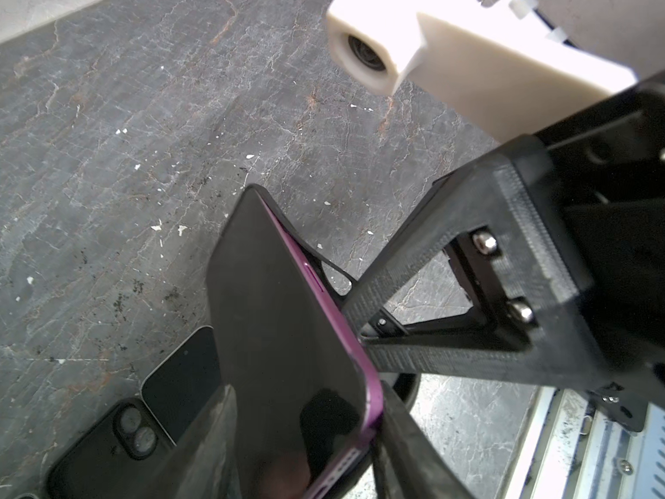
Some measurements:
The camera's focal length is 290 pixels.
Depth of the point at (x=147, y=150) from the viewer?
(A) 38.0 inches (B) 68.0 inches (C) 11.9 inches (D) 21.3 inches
C
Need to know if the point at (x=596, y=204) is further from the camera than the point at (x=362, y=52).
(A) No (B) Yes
A
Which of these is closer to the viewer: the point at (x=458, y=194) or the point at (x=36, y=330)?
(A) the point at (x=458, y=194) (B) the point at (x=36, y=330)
A
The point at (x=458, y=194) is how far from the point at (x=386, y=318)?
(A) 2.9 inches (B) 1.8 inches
B
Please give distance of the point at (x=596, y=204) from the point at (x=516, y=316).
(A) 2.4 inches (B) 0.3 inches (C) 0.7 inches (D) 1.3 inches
D
